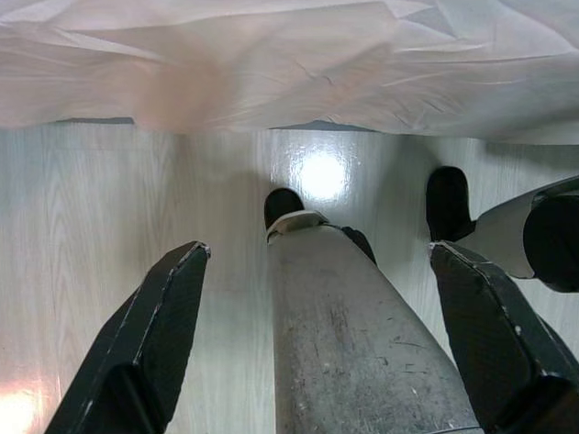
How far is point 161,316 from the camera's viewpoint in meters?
0.077

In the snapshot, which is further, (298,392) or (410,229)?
(410,229)

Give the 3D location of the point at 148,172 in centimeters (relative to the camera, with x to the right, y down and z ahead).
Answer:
(-23.1, -7.2, 61.2)

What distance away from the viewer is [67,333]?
63.9cm

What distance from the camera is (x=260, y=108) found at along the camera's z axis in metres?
0.333

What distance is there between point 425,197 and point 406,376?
0.548 meters

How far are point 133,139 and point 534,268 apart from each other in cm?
57.2

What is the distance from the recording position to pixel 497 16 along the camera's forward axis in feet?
0.680

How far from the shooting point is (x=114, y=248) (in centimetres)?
62.3

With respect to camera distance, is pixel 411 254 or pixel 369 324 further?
pixel 411 254

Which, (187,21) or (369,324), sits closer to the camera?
(369,324)

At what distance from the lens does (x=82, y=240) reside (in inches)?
24.41

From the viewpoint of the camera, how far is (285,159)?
2.033 feet

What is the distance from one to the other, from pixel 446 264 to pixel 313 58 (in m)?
0.182

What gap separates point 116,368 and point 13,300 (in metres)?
0.716

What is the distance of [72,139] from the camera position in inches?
23.67

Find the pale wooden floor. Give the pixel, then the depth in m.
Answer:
[106, 207], 0.615 m

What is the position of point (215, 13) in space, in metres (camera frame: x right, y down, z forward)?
(-0.041, -0.114, 0.207)
